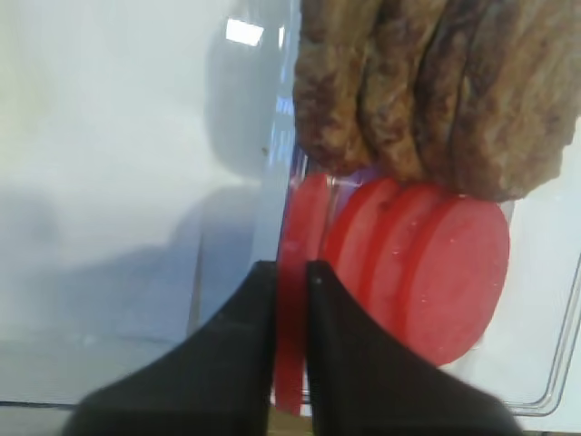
Locate a red slice and estimate the distance from the camera (centimeters). (289, 310), 11.1 cm
